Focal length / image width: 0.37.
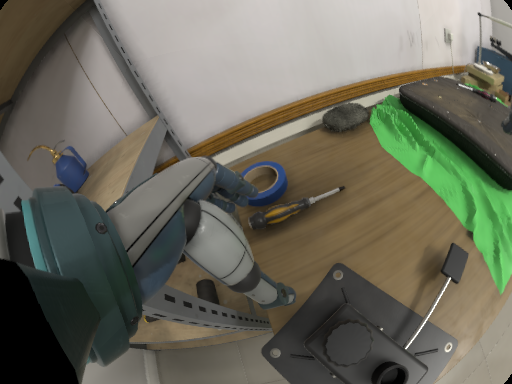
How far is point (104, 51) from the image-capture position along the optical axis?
27.6cm

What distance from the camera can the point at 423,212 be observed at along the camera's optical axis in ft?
0.810

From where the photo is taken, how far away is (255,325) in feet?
1.336

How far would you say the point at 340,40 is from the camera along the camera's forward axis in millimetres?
411

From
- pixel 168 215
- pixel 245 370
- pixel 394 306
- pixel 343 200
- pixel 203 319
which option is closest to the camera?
pixel 168 215

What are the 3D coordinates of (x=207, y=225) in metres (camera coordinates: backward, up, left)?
(-0.080, -0.015, 0.021)

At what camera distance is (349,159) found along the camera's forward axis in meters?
0.390

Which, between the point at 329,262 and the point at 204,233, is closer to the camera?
the point at 204,233

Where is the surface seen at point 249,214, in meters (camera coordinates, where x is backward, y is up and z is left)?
(-0.384, -0.046, 0.013)

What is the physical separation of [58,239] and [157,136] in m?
0.399

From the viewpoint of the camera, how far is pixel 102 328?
1.03 inches

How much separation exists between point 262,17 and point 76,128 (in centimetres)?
62.4

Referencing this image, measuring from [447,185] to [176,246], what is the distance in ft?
1.534

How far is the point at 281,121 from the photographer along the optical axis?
555 millimetres

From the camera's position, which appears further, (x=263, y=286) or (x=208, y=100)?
(x=208, y=100)

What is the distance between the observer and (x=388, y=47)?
431mm

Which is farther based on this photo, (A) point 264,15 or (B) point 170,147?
(B) point 170,147

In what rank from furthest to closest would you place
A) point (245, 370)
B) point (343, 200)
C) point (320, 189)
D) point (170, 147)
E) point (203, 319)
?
point (245, 370) > point (170, 147) > point (320, 189) > point (343, 200) > point (203, 319)

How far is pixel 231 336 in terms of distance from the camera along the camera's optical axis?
0.739m

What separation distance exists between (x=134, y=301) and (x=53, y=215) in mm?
33

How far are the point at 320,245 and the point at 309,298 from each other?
0.090 meters

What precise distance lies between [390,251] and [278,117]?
0.465 metres

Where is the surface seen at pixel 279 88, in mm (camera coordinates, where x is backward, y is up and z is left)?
(-495, 303, -69)
